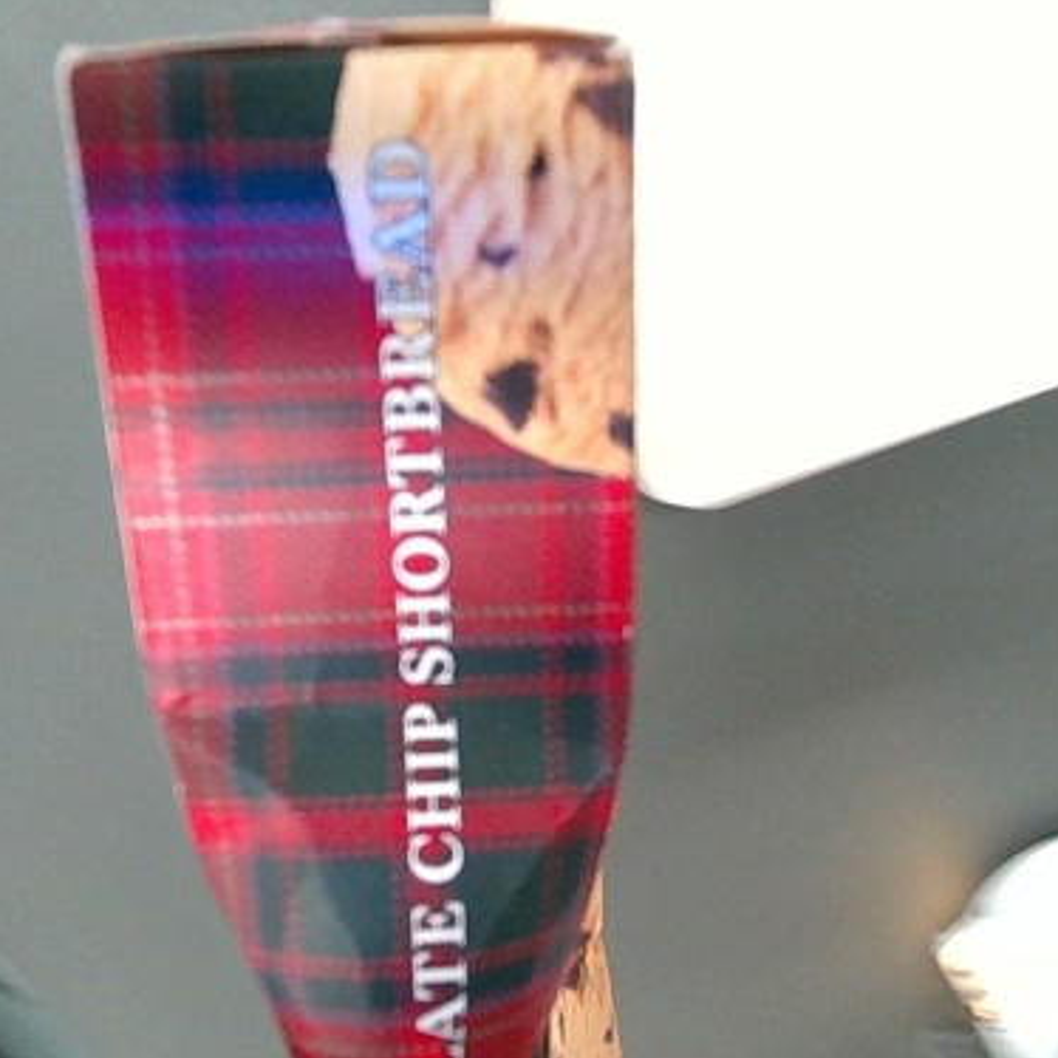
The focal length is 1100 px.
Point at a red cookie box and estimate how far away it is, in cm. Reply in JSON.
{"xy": [391, 683], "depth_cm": 8.1}
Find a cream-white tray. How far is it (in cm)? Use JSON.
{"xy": [988, 199], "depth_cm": 49.3}
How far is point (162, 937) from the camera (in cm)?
63.6
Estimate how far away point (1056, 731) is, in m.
0.624
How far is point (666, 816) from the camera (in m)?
0.629
